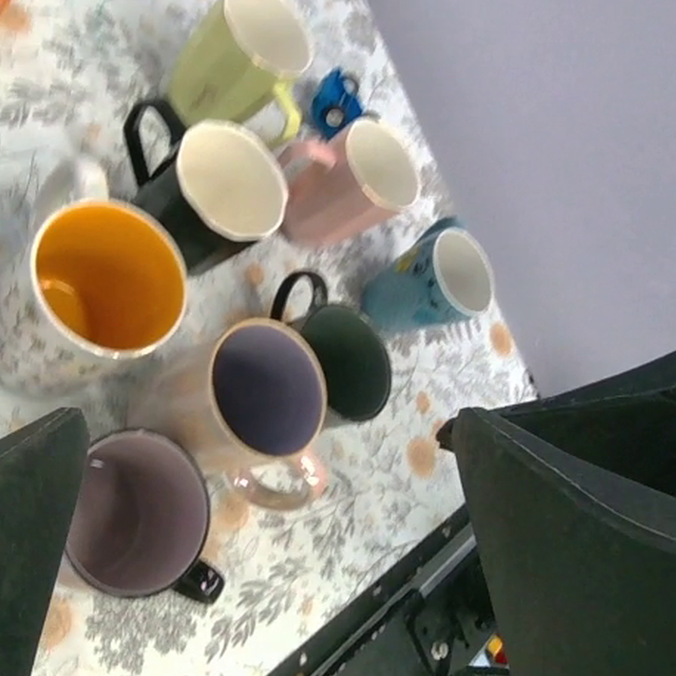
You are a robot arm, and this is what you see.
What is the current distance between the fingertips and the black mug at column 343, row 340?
Distance is 35.7 cm.
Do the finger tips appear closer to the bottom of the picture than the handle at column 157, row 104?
Yes.
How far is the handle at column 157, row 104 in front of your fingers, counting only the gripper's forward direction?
29.2 cm along the approach axis.
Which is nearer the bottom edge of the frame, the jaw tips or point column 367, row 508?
Point column 367, row 508 is closer to the bottom edge than the jaw tips.
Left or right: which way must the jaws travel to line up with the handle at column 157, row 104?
I'd say left.
